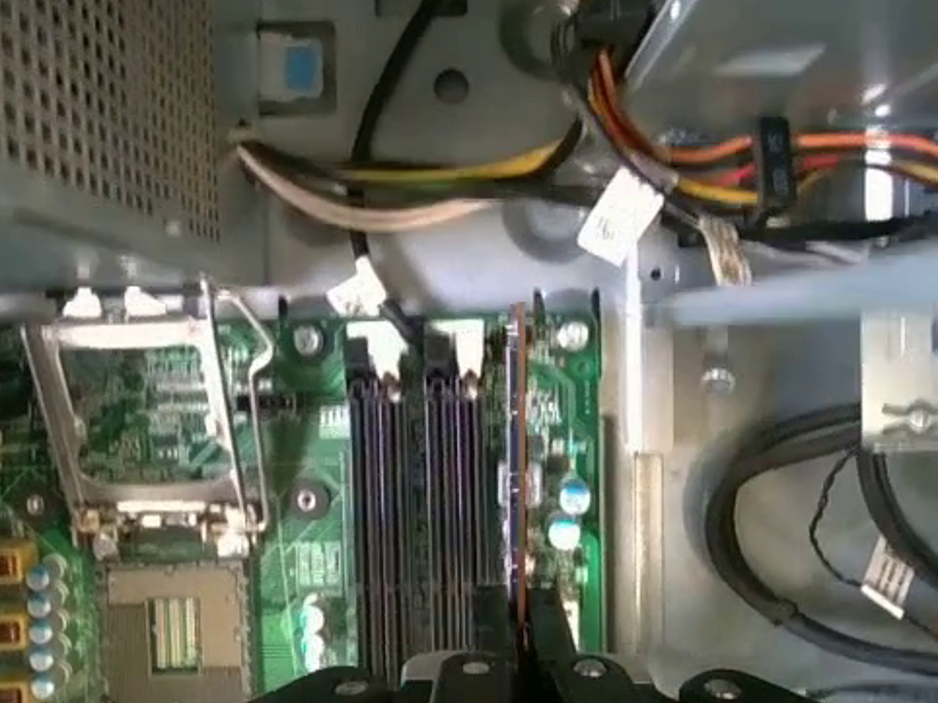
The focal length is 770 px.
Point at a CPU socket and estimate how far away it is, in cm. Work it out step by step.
Pixel: (170, 616)
Edge pixels: (105, 639), (247, 635)
Size in pixels = sqrt((247 - 105)^2 + (639 - 635)^2) = 142 px
Real size ≈ 3.9 cm
Depth = focal length * real size / size in pixels = 770 * 3.9 / 142 = 21.1 cm
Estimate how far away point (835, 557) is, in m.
0.227
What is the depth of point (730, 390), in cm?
22.4
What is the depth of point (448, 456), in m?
0.205
